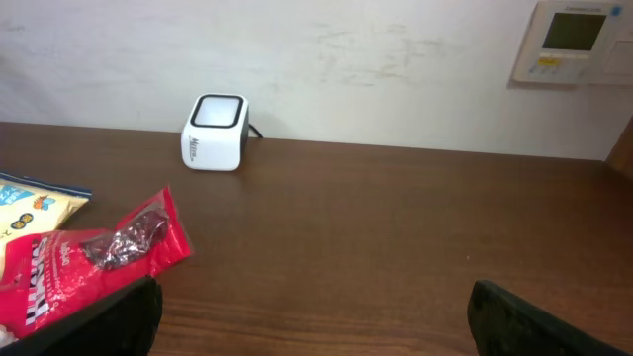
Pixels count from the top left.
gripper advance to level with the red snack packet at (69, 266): 14.1 centimetres.
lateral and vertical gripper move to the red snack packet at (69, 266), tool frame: 20.9 centimetres left, then 11.1 centimetres down.
